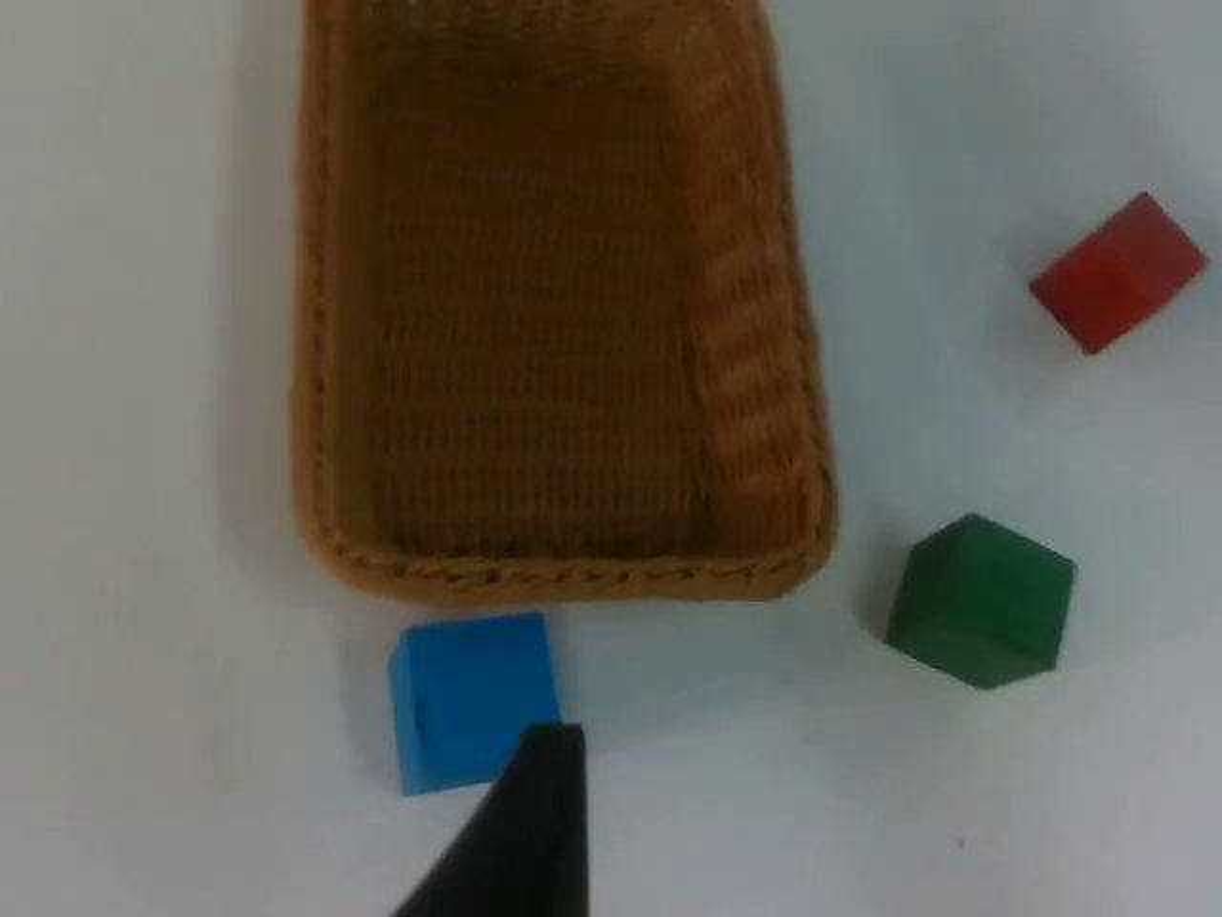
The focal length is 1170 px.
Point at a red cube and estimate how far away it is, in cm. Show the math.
Location: (1138, 258)
Edges: (1089, 237), (1151, 314)
Apparent size = √((1151 − 1089)² + (314 − 237)²) = 99 px
True size ≈ 4.6 cm
Depth = focal length × true size ÷ apparent size = 1170 × 4.6 ÷ 99 = 54.4 cm
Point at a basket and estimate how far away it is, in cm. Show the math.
Location: (558, 400)
Edges: (298, 302), (806, 302)
Apparent size = 806 − 298 = 508 px
True size ≈ 19.4 cm
Depth = focal length × true size ÷ apparent size = 1170 × 19.4 ÷ 508 = 44.7 cm
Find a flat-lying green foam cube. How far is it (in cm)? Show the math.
Location: (982, 602)
Edges: (905, 568), (1059, 639)
Apparent size = √((1059 − 905)² + (639 − 568)²) = 170 px
True size ≈ 6.9 cm
Depth = focal length × true size ÷ apparent size = 1170 × 6.9 ÷ 170 = 47.5 cm
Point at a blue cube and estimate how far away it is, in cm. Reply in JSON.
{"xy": [472, 682], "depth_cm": 38.9}
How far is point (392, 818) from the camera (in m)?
0.41
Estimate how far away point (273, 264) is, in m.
0.48
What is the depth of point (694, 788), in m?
0.45
